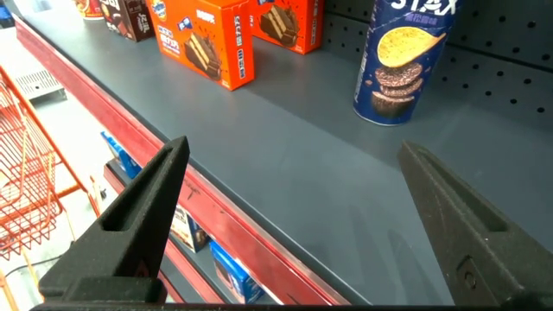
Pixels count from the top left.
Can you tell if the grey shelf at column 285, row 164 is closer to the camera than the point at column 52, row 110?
yes

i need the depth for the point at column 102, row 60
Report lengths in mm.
447 millimeters

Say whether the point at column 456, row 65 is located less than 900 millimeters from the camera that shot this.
yes

